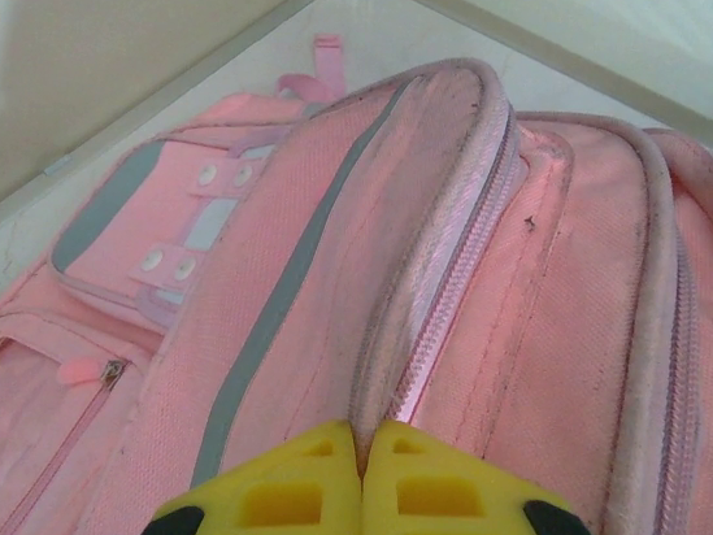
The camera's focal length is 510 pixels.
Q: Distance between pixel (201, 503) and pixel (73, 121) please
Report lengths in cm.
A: About 45.3 centimetres, straight-line.
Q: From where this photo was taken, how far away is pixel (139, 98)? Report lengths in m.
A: The camera is 0.464 metres from pixel (139, 98).
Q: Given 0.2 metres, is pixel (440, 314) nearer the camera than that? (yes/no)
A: yes
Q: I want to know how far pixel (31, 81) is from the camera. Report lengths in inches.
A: Estimated at 15.0 inches.
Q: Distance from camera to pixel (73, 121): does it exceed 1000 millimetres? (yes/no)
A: no
